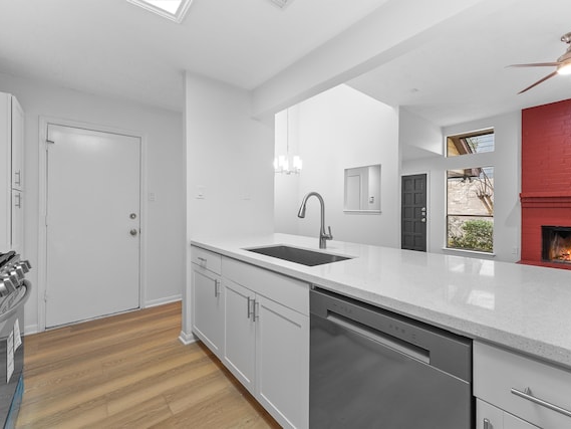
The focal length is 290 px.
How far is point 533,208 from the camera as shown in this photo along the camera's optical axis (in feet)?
14.9

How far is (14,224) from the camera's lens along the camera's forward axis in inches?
89.6

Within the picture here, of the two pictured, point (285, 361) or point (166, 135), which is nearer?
point (285, 361)

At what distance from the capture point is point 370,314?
0.97 metres

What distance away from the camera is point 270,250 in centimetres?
224

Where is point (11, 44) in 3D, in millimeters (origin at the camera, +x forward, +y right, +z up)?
(2116, -2016, 1248)

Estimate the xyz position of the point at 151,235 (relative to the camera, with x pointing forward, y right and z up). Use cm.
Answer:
(334, -157, -25)

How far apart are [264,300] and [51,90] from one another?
297 centimetres

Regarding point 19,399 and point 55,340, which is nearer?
point 19,399

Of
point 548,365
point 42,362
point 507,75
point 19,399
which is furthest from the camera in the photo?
point 507,75

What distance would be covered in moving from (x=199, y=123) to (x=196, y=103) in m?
0.17

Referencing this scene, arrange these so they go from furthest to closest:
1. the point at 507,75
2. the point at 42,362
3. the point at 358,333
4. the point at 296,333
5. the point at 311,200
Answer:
the point at 311,200 → the point at 507,75 → the point at 42,362 → the point at 296,333 → the point at 358,333

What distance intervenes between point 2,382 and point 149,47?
7.22 ft

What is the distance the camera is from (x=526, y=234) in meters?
4.58

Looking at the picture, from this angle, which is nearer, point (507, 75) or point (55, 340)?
point (55, 340)

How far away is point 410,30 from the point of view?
158cm

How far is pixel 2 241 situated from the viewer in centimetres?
214

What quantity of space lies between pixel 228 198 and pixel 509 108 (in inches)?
190

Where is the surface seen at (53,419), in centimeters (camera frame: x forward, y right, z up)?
(158, -128, -113)

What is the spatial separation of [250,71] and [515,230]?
494 cm

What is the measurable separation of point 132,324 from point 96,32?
252 cm

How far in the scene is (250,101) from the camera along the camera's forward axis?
2.95m

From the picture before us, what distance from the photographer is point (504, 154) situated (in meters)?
4.92
